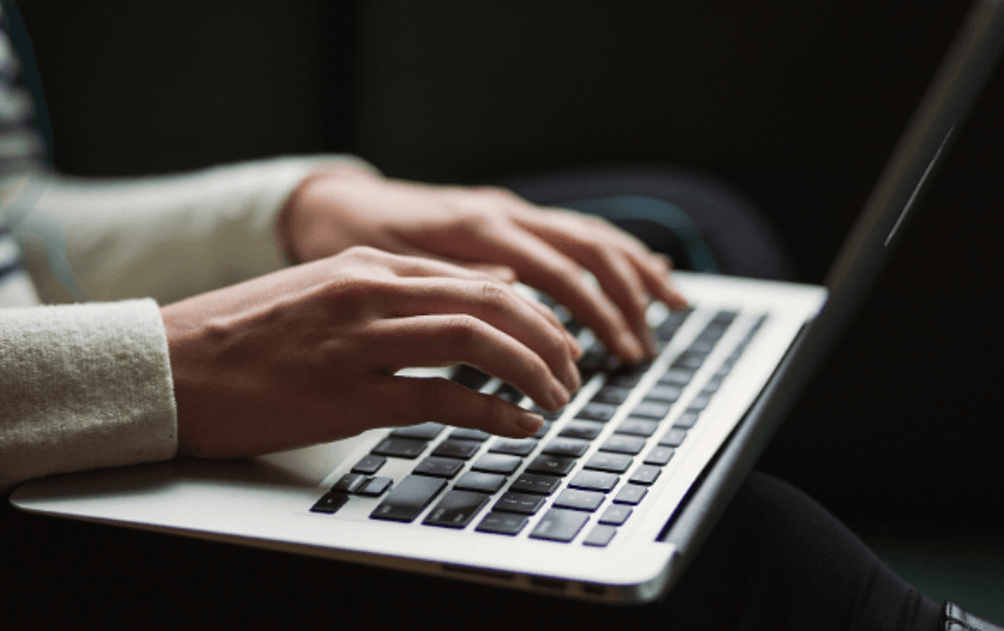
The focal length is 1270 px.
Question: Tell me how far into the scene the white knit sweater sleeve at column 158, row 228 sits, measured from the camera. Answer in cm. Reply in plain English.
Answer: Approximately 71.7 centimetres.

Question: Which has the larger distance to the camera, the laptop keyboard or the sweater cuff at column 280, row 192? Reply in plain English.
Answer: The sweater cuff sits farther back.

